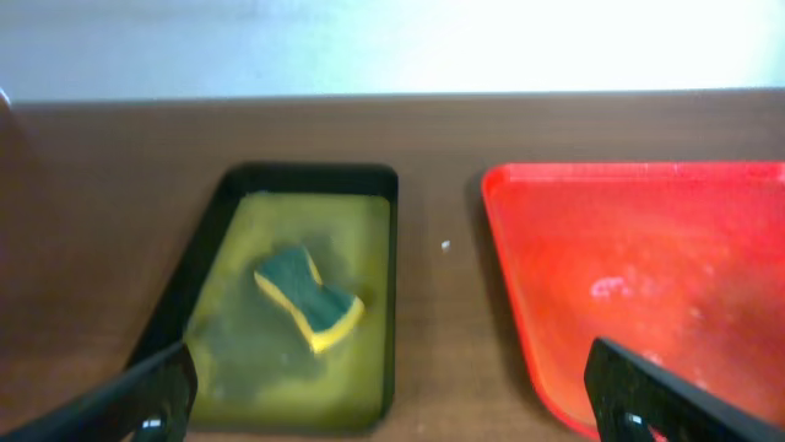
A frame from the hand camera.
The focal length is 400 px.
Compute the distance along the gripper's forward axis from the finger tips to the yellow-green sponge. Measure in inches. Number only.
7.2
Which way should I jog the tool to line it up with the black tray at <369, 179>, left or right?
left
Advance the TCP 20 inches along its approach direction: would it remain short of the black tray at <369, 179>?
No.
